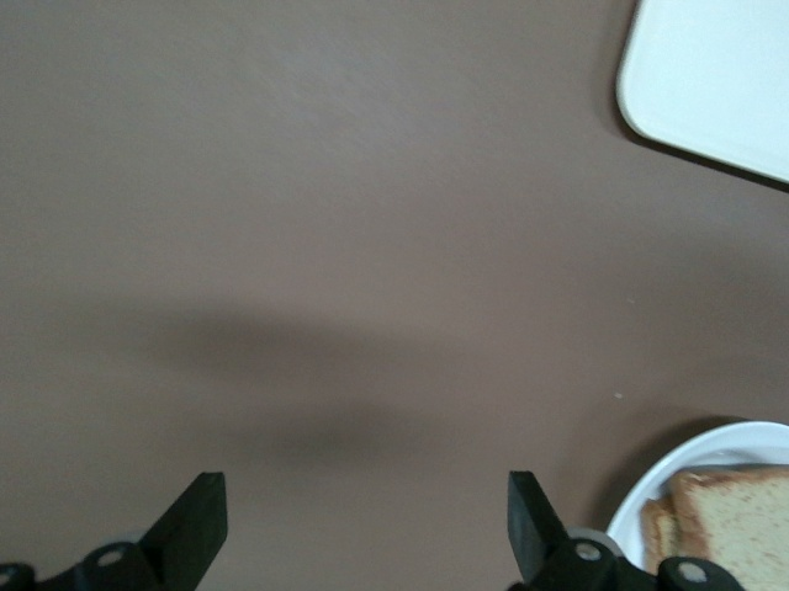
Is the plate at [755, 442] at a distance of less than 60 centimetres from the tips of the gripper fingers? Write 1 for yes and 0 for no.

1

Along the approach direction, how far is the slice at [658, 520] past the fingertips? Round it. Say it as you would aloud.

Eighteen centimetres

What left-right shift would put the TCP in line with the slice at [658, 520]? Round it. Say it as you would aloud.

Right by twenty centimetres

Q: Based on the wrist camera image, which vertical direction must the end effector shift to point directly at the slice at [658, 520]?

Down

